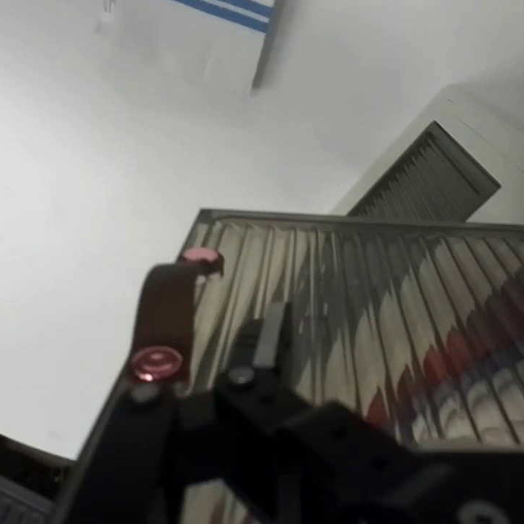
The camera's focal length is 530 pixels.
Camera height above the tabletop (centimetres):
59.7
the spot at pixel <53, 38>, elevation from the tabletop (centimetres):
0.0
